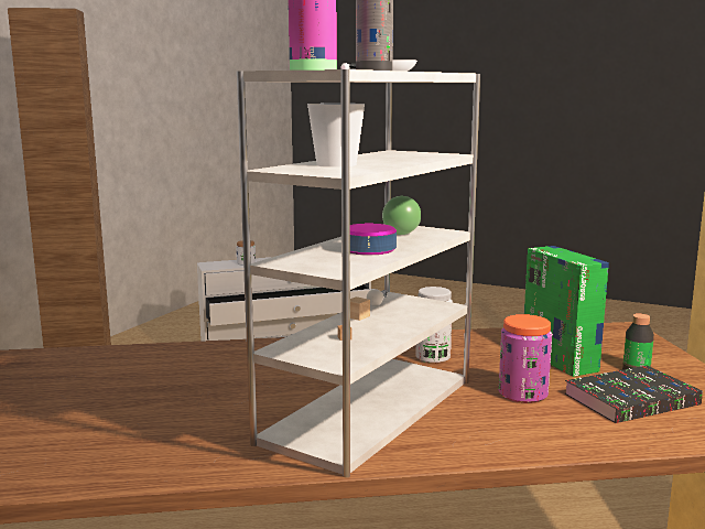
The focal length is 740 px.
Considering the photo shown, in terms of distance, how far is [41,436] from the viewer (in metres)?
1.152

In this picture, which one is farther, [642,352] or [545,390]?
[642,352]

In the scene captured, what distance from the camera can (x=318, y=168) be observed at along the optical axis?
1.061 meters

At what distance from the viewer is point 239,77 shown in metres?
0.992

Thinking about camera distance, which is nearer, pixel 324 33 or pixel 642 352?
pixel 324 33

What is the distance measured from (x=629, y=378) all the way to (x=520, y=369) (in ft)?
0.712

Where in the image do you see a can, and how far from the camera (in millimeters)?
(372, 239), 1108 millimeters

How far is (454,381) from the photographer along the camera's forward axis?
4.359ft

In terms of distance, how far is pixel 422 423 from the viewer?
1.195 metres

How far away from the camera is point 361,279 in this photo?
100.2cm

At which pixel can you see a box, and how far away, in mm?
(568, 305), 1377 mm

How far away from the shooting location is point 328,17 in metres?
0.977

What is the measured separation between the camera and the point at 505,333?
126.9 centimetres

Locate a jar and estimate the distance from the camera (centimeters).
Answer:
[524,358], 124.8 centimeters

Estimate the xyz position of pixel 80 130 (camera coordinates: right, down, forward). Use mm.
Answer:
(-979, -482, 2651)

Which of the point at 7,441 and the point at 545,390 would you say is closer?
the point at 7,441

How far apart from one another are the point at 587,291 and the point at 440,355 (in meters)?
0.305

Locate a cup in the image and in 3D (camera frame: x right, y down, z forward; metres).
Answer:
(332, 132), at (-0.029, -0.189, 1.054)

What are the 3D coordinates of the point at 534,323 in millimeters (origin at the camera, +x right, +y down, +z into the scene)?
(313, 101, 1263)

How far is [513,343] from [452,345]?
31.3 centimetres

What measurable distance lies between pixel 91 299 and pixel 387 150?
71.86 inches
